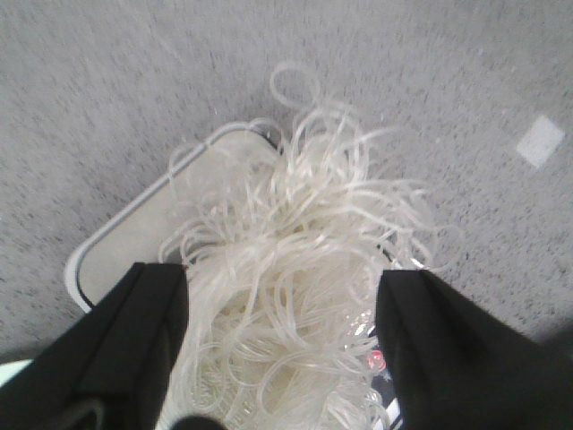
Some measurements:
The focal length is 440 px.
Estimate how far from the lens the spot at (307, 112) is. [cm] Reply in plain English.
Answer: That's 32.3 centimeters.
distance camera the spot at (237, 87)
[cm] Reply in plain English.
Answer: Its depth is about 32.2 centimeters.
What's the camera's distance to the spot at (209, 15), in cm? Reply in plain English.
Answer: About 33.7 centimeters.
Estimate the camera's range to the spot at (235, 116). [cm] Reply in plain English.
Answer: About 31.4 centimeters from the camera.
